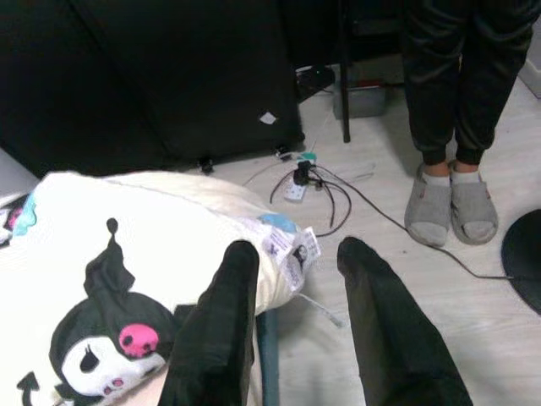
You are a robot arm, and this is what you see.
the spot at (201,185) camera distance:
61 cm.
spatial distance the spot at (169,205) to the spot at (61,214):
15 cm.
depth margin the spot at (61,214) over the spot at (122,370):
8 cm.
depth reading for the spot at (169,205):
43 cm.
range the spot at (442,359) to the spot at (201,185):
57 cm.
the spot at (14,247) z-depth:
47 cm.
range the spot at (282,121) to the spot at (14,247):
79 cm.
